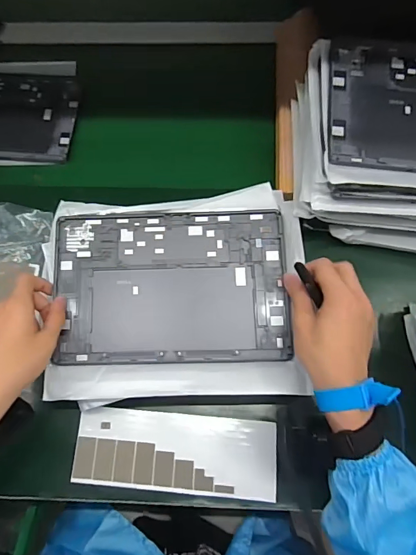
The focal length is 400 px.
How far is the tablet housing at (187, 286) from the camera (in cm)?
44.6
